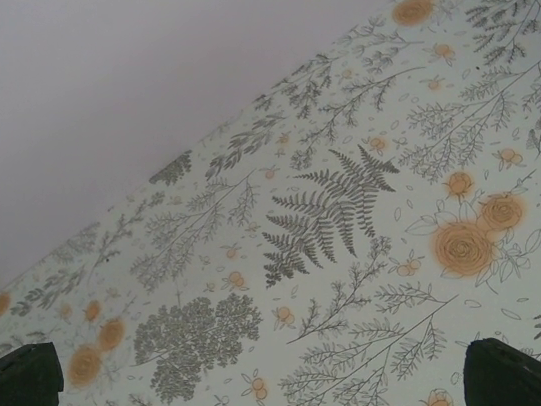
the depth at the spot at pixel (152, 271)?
about 43.6 centimetres
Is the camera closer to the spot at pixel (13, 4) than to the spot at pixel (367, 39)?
yes
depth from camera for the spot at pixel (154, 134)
about 45.6 centimetres
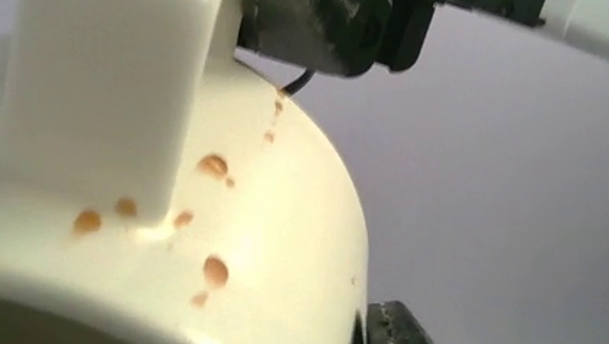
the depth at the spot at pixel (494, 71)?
about 65.6 centimetres
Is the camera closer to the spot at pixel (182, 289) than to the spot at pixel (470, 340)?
yes
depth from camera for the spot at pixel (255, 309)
about 7.1 centimetres
